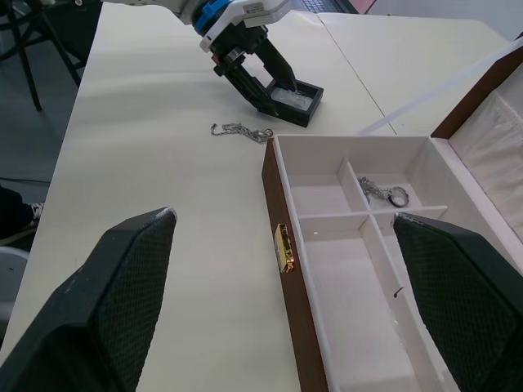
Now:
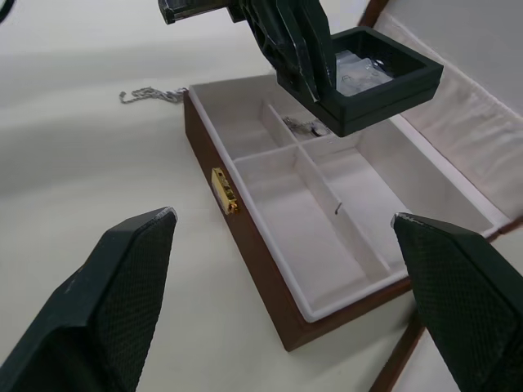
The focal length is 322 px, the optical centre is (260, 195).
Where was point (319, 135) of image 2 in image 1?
[395, 204]
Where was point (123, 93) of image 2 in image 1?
[215, 125]
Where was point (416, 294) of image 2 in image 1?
on the gripper
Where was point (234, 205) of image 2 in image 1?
[291, 265]
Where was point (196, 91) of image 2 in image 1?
[280, 141]
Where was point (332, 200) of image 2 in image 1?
[393, 281]
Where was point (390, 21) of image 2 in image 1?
[497, 102]
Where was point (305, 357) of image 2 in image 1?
out of view
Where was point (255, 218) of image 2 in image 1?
[307, 286]
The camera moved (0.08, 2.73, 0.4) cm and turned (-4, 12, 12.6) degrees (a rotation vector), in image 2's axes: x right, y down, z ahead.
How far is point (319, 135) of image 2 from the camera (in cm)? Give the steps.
Same point in image 1: (395, 204)
Lens distortion: small
Corrected for the turn = (395, 204) rotated by (4, -12, -12.6) degrees = (318, 161)
Parallax in y = 161 − 135 = 26 px
Pixels from centre = 161 − 195 = -34 px
Depth = (focal length × move down − pixels from centre × move ahead) / parallax = (322 × 2.73 − (-34) × 0.4) / 26 = (879.06 − (-13.6)) / 26 = 892.66 / 26 = 34.3 cm
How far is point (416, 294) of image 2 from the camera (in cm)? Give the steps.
Same point in image 1: it moves with the camera, so can't triangulate
Estimated depth ≈ 9.2 cm
